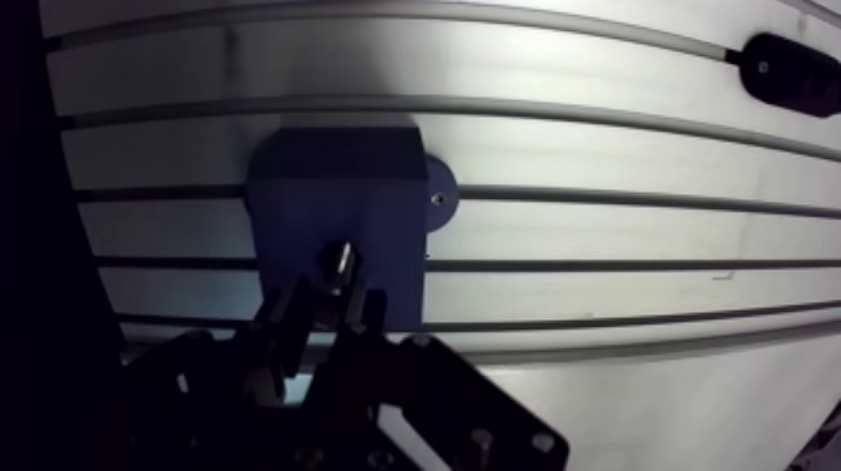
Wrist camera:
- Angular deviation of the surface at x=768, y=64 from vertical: 67°
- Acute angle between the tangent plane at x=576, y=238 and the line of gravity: 90°
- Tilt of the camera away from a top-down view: 30°
